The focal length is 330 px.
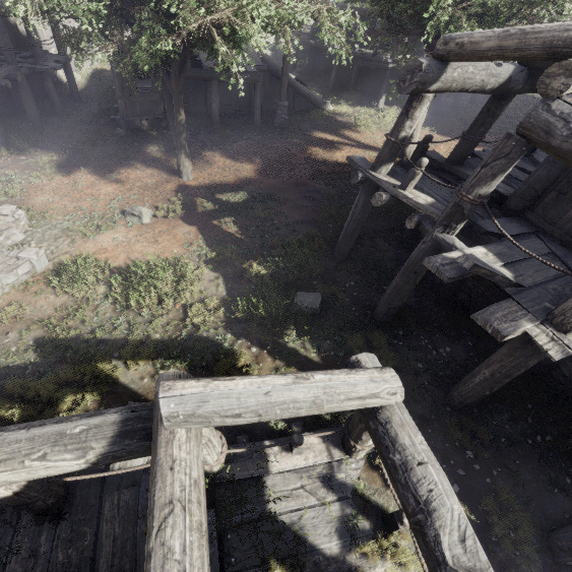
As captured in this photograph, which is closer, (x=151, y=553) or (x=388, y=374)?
(x=151, y=553)

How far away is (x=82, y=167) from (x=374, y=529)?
582 inches

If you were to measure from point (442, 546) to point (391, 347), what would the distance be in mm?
4618

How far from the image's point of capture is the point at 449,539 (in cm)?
301

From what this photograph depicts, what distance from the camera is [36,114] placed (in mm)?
14328

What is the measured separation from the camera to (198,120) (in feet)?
55.3

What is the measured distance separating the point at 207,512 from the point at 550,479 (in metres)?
5.63

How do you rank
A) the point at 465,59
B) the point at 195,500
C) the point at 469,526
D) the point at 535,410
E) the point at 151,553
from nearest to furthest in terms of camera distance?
1. the point at 151,553
2. the point at 195,500
3. the point at 469,526
4. the point at 465,59
5. the point at 535,410

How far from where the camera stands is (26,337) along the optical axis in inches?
274

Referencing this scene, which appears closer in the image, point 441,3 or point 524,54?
point 524,54

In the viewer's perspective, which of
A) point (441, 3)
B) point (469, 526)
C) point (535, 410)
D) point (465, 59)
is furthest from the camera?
point (441, 3)

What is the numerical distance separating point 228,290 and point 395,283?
4107 millimetres

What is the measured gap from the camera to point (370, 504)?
5179mm

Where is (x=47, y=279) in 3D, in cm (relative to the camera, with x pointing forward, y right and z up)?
(817, -617, 17)

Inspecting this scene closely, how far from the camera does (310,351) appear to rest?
722cm

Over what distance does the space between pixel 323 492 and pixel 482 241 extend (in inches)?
205

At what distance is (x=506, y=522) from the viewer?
5199 millimetres

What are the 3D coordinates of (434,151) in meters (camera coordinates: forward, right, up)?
(9.02, 4.09, 3.73)

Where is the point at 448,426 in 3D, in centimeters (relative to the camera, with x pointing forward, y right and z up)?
(614, 296, -255)

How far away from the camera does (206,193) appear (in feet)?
39.0

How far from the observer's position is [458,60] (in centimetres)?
547

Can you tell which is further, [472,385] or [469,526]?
[472,385]

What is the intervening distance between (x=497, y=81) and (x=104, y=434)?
28.9ft
